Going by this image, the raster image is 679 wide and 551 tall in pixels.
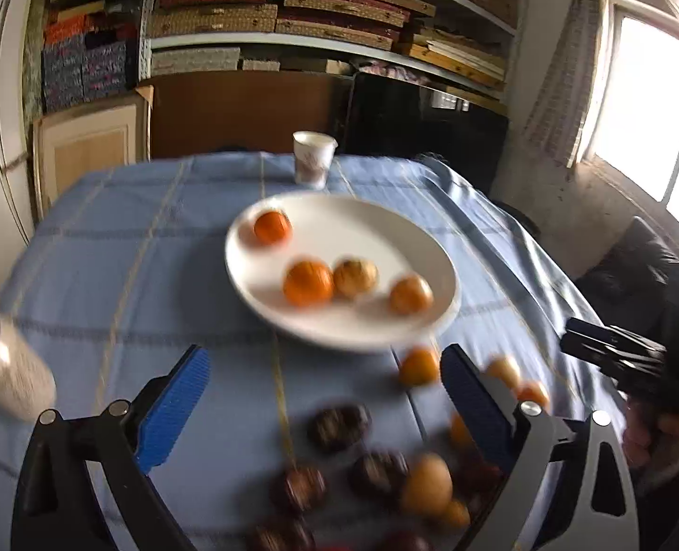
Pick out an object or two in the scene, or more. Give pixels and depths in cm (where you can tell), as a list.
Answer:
- white plate [367,226]: 39.8 cm
- window [645,99]
- paper cup [313,158]: 44.4 cm
- clear jar [8,373]

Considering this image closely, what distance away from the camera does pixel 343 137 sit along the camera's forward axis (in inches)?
47.68

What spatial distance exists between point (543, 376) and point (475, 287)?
154 millimetres

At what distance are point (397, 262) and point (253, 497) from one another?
30.3 centimetres

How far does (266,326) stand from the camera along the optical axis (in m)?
0.259

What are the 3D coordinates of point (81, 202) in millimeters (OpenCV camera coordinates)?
(-430, -120, 330)

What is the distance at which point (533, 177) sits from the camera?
1.313 m

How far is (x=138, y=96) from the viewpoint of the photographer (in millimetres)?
789

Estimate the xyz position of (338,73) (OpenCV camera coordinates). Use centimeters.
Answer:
(0.6, -94.1, 111.9)

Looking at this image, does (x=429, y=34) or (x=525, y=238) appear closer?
(x=525, y=238)

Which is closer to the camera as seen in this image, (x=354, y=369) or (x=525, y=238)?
(x=354, y=369)

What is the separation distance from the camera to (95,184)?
377 mm

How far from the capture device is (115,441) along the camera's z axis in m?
0.046

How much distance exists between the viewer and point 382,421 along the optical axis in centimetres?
21.1

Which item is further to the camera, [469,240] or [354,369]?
[469,240]

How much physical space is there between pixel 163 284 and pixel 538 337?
45.3cm

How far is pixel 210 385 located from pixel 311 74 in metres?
1.255

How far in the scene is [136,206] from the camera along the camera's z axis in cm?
35.8
